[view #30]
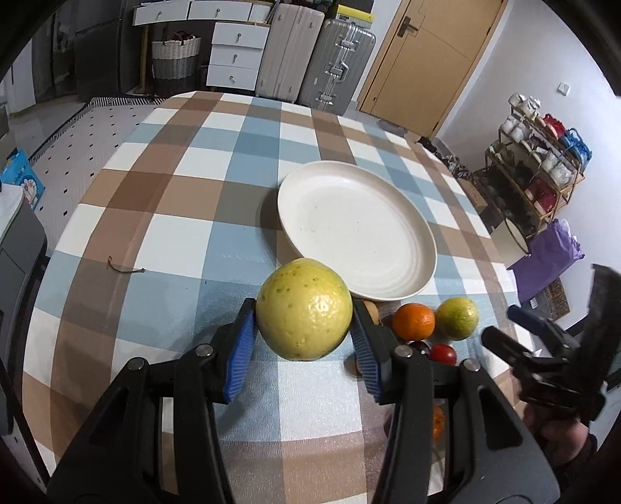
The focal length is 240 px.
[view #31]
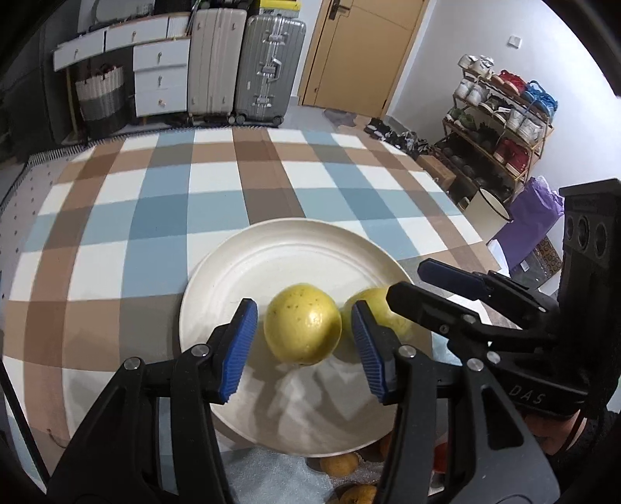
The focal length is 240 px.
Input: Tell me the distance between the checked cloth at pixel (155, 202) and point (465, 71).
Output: About 193.1 centimeters apart.
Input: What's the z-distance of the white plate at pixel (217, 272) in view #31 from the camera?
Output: It's roughly 17.9 centimeters from the lens.
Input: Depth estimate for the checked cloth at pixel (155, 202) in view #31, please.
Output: It's roughly 23.4 centimeters from the lens.
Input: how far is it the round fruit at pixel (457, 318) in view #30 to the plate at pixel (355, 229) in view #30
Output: That's roughly 15.2 centimeters.
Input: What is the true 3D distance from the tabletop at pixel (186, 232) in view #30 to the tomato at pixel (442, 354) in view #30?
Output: It's about 26.9 centimeters.
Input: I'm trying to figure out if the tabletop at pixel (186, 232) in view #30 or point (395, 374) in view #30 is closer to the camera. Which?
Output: It's point (395, 374) in view #30.
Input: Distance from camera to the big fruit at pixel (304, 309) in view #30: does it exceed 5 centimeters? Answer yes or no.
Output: yes
